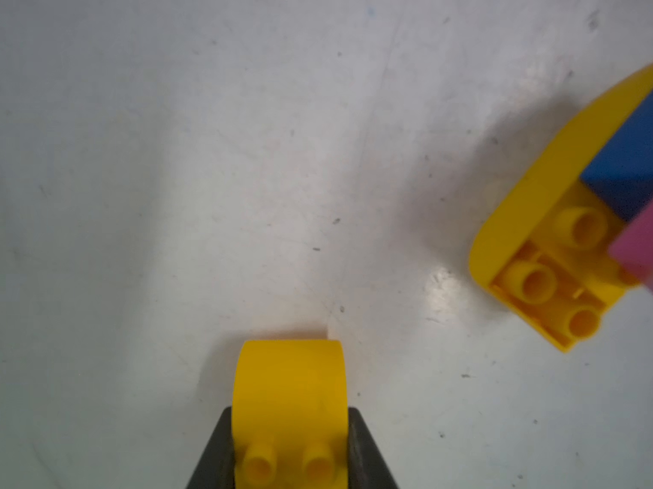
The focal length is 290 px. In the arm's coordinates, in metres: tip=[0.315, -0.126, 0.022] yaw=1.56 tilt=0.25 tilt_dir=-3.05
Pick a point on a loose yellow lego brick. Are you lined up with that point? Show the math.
Loose yellow lego brick: pixel (290, 386)
Going straight down, the gripper lands at: (295, 422)
Offset right in the picture: about 0.000 m
Offset up in the picture: about 0.024 m
Picture right, in the arm's axes = (cos(yaw), sin(yaw)) = (cos(1.56), sin(1.56)) = (0.011, 1.000)
Picture up, in the arm's axes = (-sin(yaw), cos(yaw)) = (-1.000, 0.011)
Move = offset right * picture right + offset up * picture up = 0.000 * (0.011, 1.000) + 0.024 * (-1.000, 0.011) = (-0.024, 0.000) m
Target = tip + move = (0.315, -0.126) + (-0.024, 0.000) = (0.291, -0.126) m
Distance to move = sqrt((-0.024)^2 + 0.000^2) = 0.024 m
Lined up (within 0.02 m)? 0.024 >= 0.02, so no
